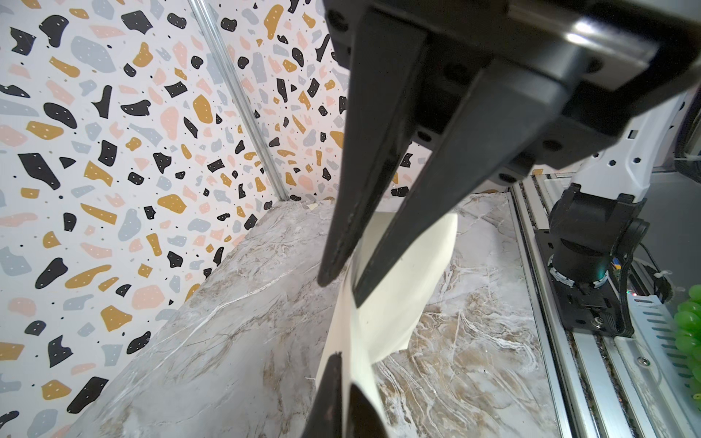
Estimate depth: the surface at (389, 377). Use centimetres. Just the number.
35
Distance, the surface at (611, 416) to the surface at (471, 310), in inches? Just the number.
7
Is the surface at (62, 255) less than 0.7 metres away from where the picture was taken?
Yes
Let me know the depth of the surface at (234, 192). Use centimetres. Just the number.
75
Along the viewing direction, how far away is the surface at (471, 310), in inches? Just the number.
16
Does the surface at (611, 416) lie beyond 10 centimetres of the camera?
Yes
